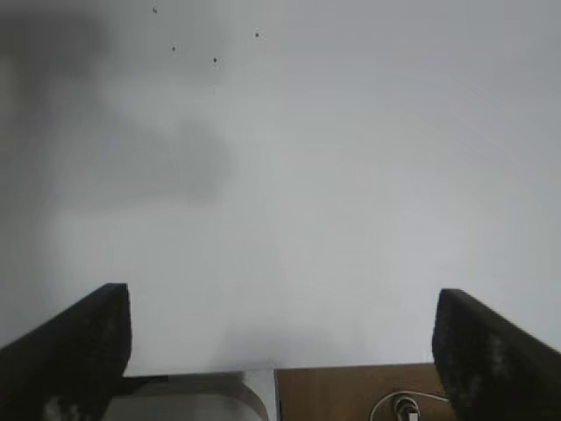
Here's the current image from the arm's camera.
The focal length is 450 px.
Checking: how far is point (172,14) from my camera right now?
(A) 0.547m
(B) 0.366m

(B) 0.366m

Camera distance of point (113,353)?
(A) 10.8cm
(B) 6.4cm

(A) 10.8cm

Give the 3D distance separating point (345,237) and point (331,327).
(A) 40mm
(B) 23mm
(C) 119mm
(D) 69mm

(D) 69mm

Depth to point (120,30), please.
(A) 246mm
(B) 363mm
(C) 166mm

(B) 363mm

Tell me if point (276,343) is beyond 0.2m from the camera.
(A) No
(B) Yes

(B) Yes

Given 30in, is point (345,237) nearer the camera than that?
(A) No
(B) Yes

(B) Yes

